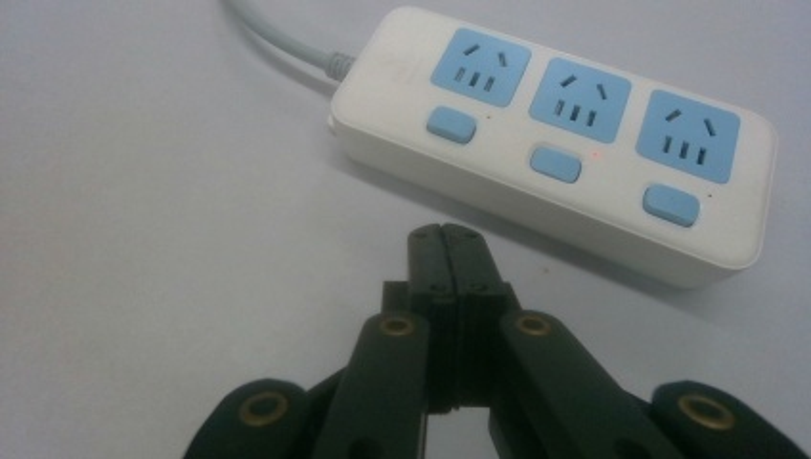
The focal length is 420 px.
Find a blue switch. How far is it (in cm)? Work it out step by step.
Position in the image: (557, 165)
Edges: (532, 155), (578, 172)
Size in the image = √((578 − 532)² + (172 − 155)²) = 49 px
Real size ≈ 1.8 cm
Distance = focal length × real size ÷ size in the image = 420 × 1.8 ÷ 49 = 15.4 cm
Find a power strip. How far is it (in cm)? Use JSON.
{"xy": [563, 134], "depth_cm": 15.8}
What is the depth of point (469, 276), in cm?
8.6
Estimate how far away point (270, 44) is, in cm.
21.8
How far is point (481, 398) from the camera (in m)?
0.080
